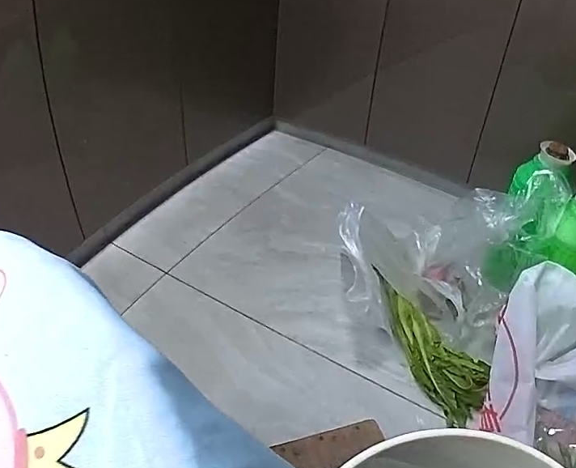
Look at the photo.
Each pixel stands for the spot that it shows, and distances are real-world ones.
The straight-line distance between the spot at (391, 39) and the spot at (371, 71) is 10.8 centimeters.
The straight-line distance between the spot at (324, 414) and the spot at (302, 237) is 45.2 centimeters.
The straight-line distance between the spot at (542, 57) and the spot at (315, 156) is 67.2 centimeters.
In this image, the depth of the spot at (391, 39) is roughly 113.8 centimeters.
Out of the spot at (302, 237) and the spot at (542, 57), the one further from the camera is the spot at (302, 237).
